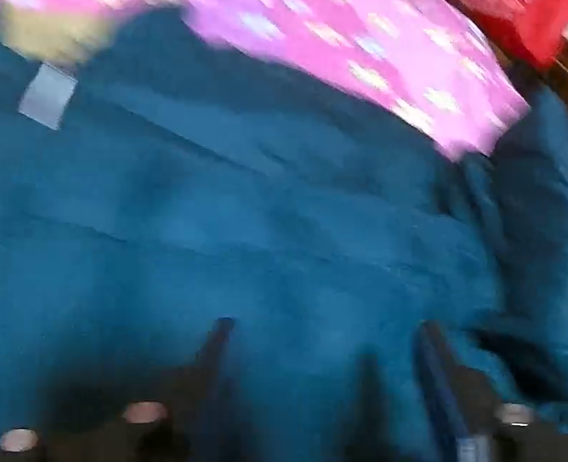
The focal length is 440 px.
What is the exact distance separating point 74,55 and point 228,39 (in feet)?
0.561

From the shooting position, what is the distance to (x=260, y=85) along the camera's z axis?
29.6 centimetres

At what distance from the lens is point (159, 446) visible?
0.074 meters

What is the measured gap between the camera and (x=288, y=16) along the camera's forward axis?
1.589 feet

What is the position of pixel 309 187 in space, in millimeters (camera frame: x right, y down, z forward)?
(14, -24, 241)

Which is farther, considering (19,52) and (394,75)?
(394,75)

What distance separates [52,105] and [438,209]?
0.254m

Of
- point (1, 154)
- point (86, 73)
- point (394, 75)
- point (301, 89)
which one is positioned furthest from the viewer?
point (394, 75)

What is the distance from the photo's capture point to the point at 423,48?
519mm

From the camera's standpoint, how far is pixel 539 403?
0.632 ft

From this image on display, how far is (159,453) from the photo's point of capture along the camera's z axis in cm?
7.3

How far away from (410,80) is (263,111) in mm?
254

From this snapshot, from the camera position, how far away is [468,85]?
480 millimetres

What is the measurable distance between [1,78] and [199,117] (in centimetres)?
14.2

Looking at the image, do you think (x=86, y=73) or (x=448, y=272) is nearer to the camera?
(x=448, y=272)

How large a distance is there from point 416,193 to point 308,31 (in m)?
0.285

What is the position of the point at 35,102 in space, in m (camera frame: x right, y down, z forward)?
(-0.156, -0.078, 0.232)

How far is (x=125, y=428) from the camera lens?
0.073 m

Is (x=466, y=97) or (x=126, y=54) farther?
(x=466, y=97)

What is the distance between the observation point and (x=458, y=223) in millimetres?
239

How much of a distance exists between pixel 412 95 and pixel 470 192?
22.2 cm

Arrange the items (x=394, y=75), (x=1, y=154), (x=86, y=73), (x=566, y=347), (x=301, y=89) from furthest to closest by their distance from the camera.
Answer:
(x=394, y=75), (x=301, y=89), (x=86, y=73), (x=1, y=154), (x=566, y=347)

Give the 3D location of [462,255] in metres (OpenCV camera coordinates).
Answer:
(0.095, 0.014, 0.221)
